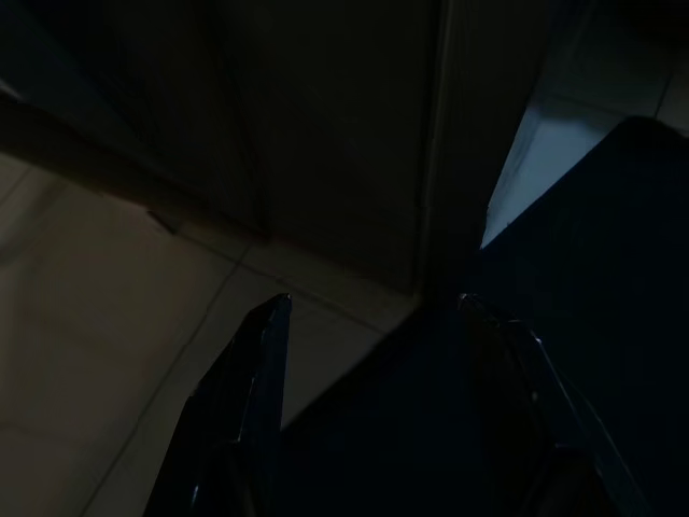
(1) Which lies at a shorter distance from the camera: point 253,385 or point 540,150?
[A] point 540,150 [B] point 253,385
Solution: B
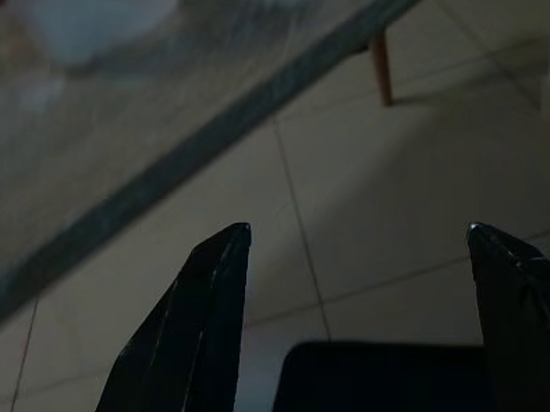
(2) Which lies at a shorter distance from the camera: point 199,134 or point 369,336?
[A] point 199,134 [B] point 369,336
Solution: A
